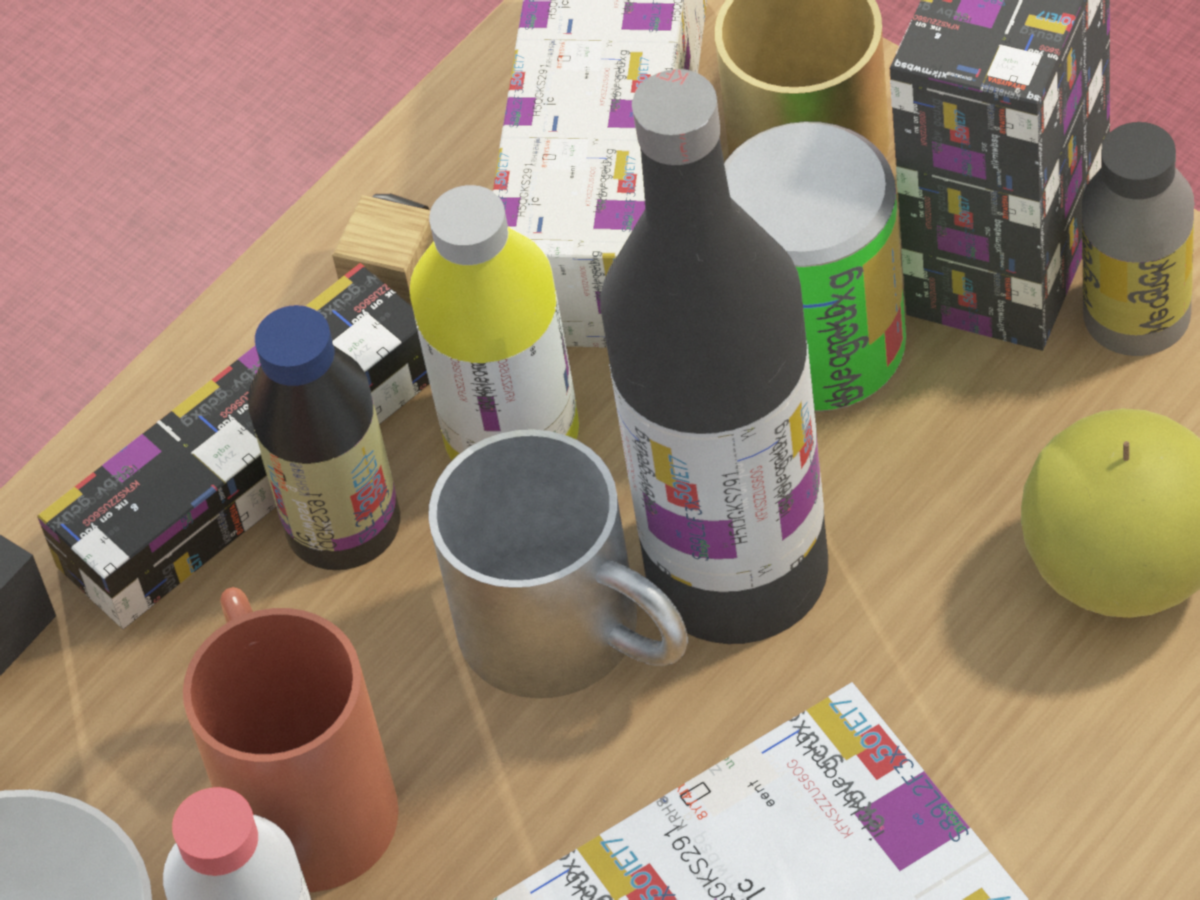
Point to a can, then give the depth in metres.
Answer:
[832, 248], 1.663 metres

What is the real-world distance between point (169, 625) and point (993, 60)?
1.355 ft

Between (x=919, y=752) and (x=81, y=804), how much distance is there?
1.092 feet

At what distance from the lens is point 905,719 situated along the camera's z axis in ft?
5.453

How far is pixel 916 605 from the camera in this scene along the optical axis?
5.552 ft

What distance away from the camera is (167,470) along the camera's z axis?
1.719m

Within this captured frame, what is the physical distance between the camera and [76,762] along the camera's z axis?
5.545 ft

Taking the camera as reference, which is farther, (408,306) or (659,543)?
(408,306)

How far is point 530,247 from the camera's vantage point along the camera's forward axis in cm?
167.3

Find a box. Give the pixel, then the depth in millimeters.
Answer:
(212, 463), 1719 millimeters

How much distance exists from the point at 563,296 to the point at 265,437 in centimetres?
16.1

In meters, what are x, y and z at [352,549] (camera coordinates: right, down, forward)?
(-0.103, 0.041, 1.720)

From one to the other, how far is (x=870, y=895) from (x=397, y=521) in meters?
0.275

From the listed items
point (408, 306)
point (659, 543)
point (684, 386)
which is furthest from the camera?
point (408, 306)

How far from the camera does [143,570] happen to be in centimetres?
170.9

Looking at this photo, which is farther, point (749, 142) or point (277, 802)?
point (749, 142)

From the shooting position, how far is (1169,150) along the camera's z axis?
5.491 ft

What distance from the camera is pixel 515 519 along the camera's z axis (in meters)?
1.704

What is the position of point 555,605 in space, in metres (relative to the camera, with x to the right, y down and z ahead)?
(-0.018, 0.061, 1.631)
